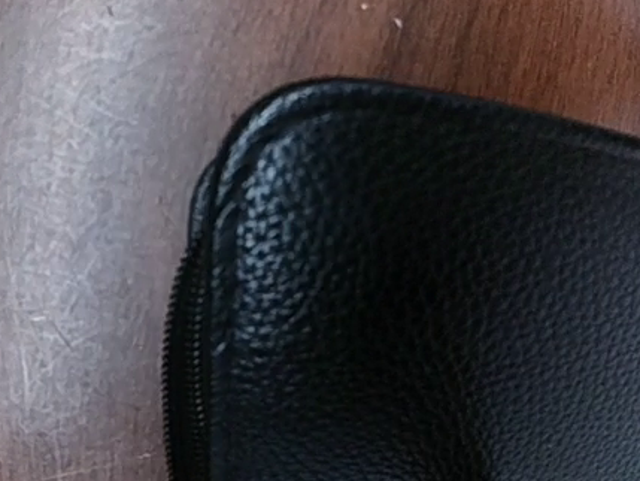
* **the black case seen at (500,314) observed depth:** 0.081 meters
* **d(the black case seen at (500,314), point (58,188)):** 0.084 meters
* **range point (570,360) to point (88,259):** 0.094 meters
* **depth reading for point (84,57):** 0.085 meters
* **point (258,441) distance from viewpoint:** 0.082 meters
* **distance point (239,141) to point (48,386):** 0.066 meters
